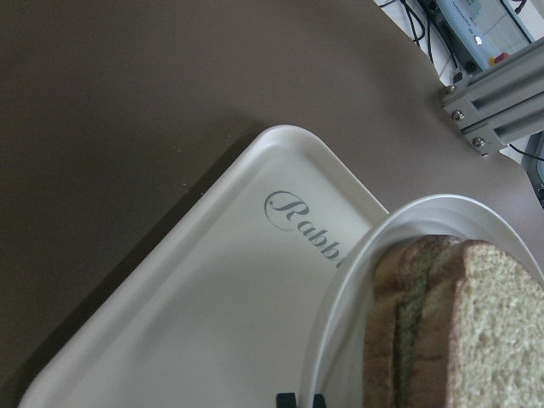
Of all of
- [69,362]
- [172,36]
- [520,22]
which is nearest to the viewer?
[69,362]

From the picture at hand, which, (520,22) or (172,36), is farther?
(520,22)

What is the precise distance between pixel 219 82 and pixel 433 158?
0.195 m

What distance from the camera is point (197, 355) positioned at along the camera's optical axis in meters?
0.192

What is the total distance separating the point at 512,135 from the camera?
0.343m

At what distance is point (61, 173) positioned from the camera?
18.4cm

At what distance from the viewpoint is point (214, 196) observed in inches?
8.33

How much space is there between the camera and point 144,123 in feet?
0.695

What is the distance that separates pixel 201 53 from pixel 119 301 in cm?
15.4

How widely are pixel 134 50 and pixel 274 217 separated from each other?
0.403ft

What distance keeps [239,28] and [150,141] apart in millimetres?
108

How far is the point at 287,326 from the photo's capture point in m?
0.221

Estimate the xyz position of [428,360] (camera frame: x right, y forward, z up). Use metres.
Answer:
(0.057, 0.144, -0.056)

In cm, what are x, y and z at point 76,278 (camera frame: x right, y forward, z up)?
(-8.7, 17.6, -3.2)

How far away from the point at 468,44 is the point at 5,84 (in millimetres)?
607

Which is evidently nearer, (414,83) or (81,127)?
(81,127)

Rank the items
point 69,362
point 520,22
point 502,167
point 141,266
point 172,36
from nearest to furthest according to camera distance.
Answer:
point 69,362
point 141,266
point 172,36
point 502,167
point 520,22

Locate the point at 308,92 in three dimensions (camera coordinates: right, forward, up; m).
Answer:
(0.025, 0.281, 0.081)

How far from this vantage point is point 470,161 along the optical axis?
0.360 m

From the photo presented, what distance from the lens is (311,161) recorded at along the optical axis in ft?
0.849

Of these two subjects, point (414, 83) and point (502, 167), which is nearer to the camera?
point (414, 83)

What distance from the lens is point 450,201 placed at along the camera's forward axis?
0.224m

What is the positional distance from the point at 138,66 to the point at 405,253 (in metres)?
0.172
